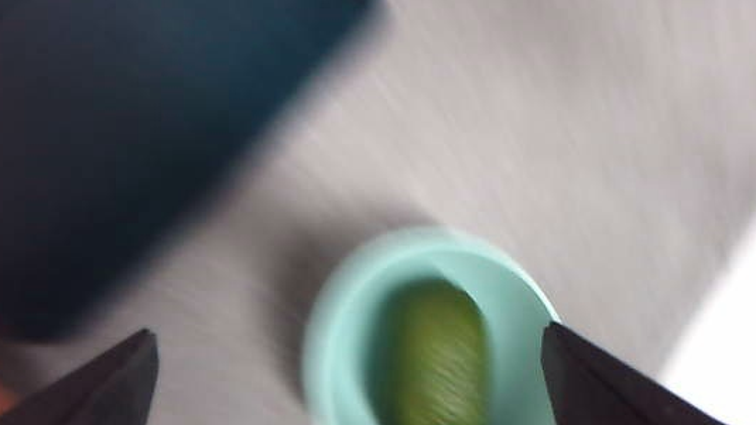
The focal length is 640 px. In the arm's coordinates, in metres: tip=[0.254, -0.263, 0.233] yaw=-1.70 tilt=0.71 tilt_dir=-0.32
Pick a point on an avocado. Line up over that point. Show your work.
Avocado: at (433, 374)
Where the gripper would land: (287, 390)
Offset right in the picture ≈ 0.063 m
Offset up in the picture ≈ 0.004 m
Picture right, in the arm's axes = (cos(yaw), sin(yaw)) = (cos(-1.70), sin(-1.70)) = (-0.129, -0.992)
Picture up, in the arm's axes = (-sin(yaw), cos(yaw)) = (0.992, -0.129)
Move = offset right × picture right + offset up × picture up = 0.063 × (-0.129, -0.992) + 0.004 × (0.992, -0.129) = (-0.004, -0.063) m
Goal = tip + move = (0.254, -0.263) + (-0.004, -0.063) = (0.250, -0.326) m
Distance to move = √((-0.004)² + (-0.063)²) = 0.063 m
Lined up before the move (within 0.02 m)? 0.063 ≥ 0.02, so no
